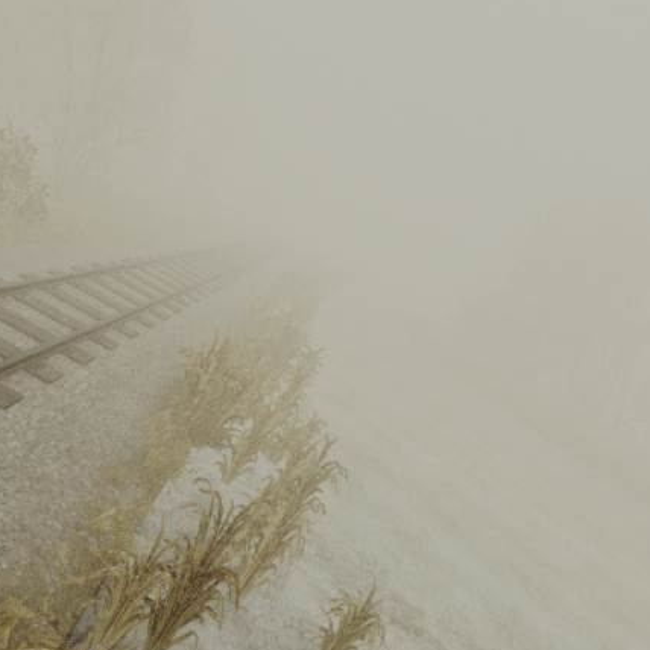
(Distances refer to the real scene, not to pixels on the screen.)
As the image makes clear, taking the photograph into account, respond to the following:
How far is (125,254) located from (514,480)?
54.2 ft

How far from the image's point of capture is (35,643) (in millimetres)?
3823

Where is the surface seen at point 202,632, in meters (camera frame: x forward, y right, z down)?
(5.17, -1.40, 3.53)

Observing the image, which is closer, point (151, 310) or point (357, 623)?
point (357, 623)

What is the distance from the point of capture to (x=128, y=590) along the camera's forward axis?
418 centimetres

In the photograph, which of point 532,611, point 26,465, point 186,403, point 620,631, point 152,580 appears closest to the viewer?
point 152,580

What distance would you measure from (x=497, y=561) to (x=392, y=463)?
3507 millimetres

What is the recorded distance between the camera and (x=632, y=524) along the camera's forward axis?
76.1 feet

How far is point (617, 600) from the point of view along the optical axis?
13589 mm

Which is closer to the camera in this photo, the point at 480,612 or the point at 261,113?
the point at 480,612

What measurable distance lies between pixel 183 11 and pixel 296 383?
91.9ft

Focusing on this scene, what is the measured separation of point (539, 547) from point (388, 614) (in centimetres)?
864

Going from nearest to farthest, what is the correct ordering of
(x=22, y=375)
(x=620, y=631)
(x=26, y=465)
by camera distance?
(x=26, y=465)
(x=22, y=375)
(x=620, y=631)

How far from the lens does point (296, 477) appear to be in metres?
7.98

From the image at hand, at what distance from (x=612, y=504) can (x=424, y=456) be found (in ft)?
48.7

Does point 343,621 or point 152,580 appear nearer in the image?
point 152,580

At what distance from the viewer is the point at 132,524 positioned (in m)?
5.87

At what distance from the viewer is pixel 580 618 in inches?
442

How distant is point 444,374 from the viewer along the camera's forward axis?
33.8 metres
